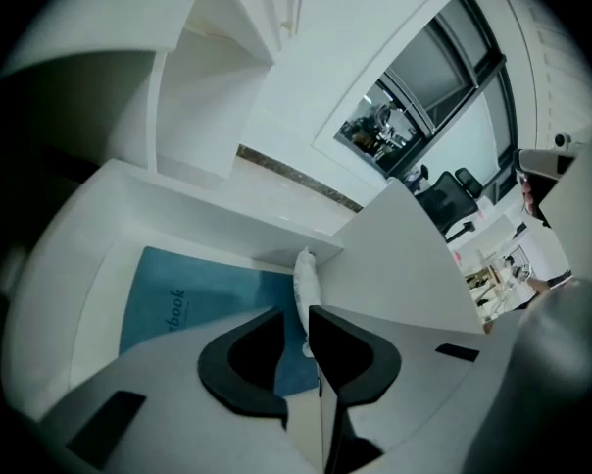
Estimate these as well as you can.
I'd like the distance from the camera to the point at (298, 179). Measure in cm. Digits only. 105.5
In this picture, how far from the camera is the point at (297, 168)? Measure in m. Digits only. 0.990
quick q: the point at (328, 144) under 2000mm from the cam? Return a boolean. True
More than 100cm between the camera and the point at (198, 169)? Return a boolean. False
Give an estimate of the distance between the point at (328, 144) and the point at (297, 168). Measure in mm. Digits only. 268
